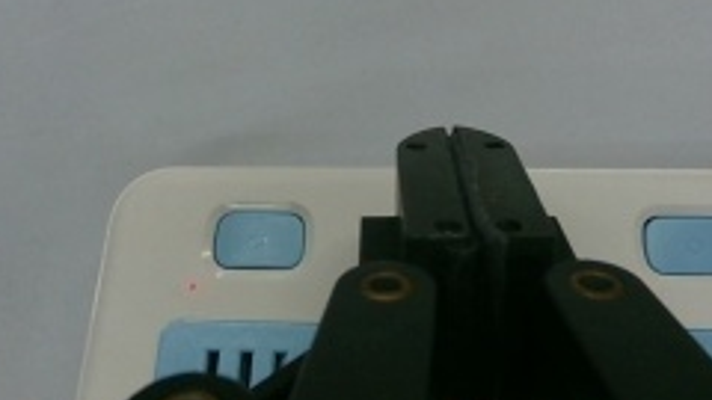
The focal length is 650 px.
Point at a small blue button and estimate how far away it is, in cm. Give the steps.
Pixel: (692, 247)
Endpoints: (692, 217), (692, 274)
Apparent size = 274 - 217 = 57 px
True size: about 1.1 cm
Depth = focal length * true size / apparent size = 650 * 1.1 / 57 = 12.5 cm
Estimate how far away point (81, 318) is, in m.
0.15
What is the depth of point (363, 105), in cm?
17.0
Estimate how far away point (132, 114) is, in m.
0.17
